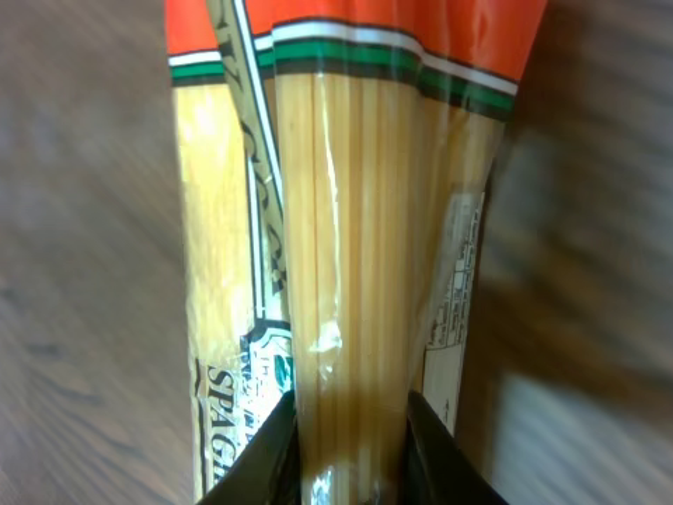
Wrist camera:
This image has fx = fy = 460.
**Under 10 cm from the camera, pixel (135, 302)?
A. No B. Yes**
A. No

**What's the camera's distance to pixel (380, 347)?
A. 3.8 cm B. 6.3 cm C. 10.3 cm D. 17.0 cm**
B. 6.3 cm

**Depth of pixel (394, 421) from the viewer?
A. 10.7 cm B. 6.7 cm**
B. 6.7 cm

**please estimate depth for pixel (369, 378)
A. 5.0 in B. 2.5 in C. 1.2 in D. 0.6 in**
B. 2.5 in

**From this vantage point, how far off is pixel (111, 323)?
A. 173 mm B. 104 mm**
A. 173 mm

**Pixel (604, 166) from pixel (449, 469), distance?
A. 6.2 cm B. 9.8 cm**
A. 6.2 cm

